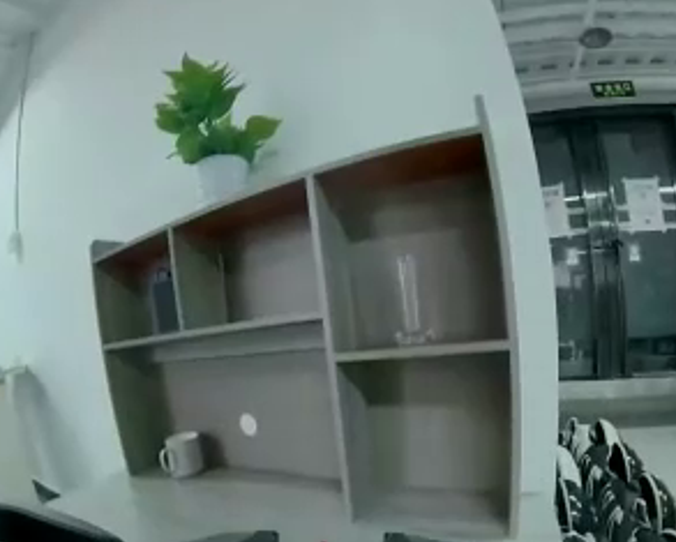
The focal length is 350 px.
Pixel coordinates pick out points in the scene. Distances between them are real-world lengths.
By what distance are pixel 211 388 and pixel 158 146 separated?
25.53 inches

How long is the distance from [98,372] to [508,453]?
1.205 meters

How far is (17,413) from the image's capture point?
1290mm

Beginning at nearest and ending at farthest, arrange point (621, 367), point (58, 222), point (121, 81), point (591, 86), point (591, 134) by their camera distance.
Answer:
1. point (121, 81)
2. point (58, 222)
3. point (591, 86)
4. point (621, 367)
5. point (591, 134)

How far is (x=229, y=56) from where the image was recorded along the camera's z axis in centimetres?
80.1

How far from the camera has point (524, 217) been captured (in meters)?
0.525

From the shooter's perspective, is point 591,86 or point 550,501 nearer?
point 550,501

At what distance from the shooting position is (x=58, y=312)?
1.123 metres

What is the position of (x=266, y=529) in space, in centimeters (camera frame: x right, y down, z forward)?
(-12.0, 41.2, 45.4)

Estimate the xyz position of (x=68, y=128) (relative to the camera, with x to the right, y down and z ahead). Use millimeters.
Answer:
(-995, -595, 1140)

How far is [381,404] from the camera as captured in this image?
58.8cm

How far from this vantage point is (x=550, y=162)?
115.91 inches

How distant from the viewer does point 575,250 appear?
2.796 metres

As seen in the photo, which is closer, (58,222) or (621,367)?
(58,222)

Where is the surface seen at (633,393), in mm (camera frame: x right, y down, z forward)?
(2573, 898, 2340)

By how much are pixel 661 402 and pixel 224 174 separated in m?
3.512

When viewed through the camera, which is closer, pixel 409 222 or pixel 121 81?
pixel 409 222

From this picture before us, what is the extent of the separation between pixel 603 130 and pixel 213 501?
387.3 cm

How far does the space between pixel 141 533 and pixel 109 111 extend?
1.189 meters

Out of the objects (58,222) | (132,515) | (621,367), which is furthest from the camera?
(621,367)

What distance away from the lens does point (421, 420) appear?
55.5cm

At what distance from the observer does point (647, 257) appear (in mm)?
2527

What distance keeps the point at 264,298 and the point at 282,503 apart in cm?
40.9
